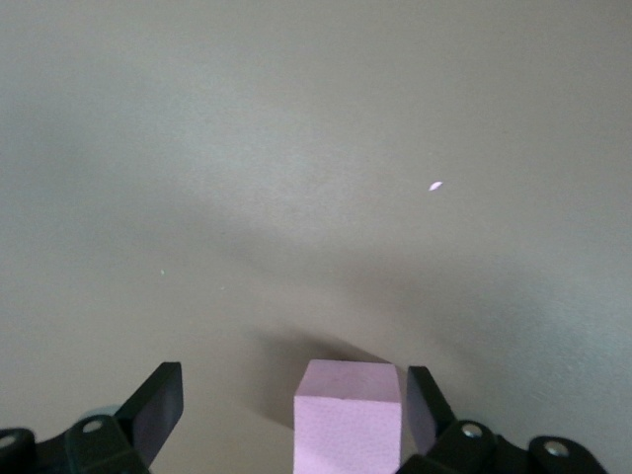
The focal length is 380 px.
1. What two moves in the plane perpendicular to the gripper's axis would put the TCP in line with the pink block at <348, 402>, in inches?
You'd move 1.0 inches to the right and 1.3 inches down.
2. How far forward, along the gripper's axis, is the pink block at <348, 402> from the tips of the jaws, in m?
That'd be 0.047 meters.
